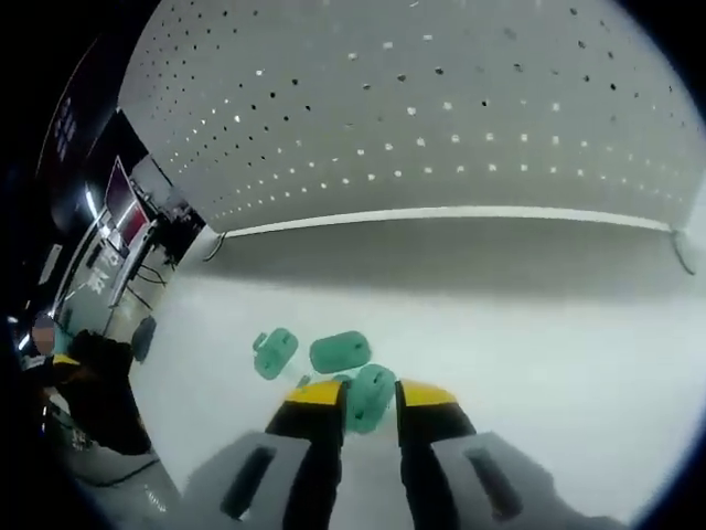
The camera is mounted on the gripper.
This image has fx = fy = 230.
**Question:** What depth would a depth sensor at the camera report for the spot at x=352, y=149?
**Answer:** 172 mm.

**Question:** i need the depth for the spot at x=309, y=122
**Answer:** 157 mm.

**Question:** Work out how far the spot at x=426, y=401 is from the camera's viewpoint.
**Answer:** 86 mm.

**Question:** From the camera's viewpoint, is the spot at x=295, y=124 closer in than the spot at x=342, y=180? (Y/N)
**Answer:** Y.

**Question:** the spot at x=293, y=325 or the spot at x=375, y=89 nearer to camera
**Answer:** The spot at x=375, y=89.

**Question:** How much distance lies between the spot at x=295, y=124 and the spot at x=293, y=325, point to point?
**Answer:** 171 mm.

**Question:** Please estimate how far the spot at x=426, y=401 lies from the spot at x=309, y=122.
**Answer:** 203 mm.

